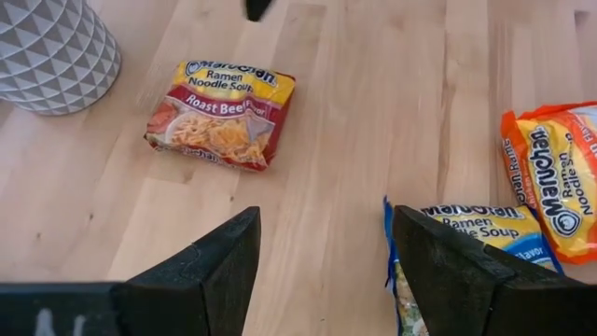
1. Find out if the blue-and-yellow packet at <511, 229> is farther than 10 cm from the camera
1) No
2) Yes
2
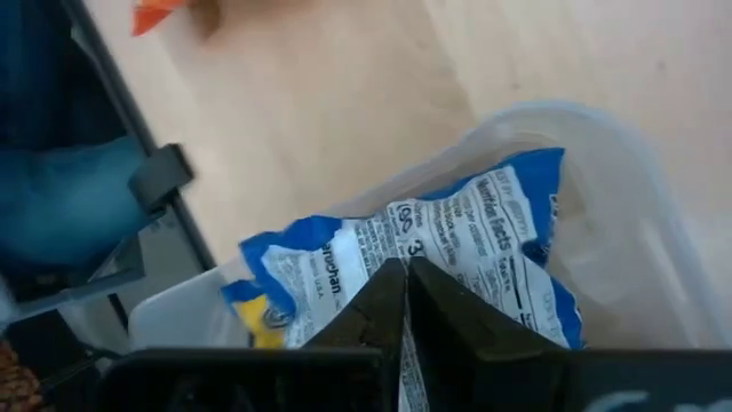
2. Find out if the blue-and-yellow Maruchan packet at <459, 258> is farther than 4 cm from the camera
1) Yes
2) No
1
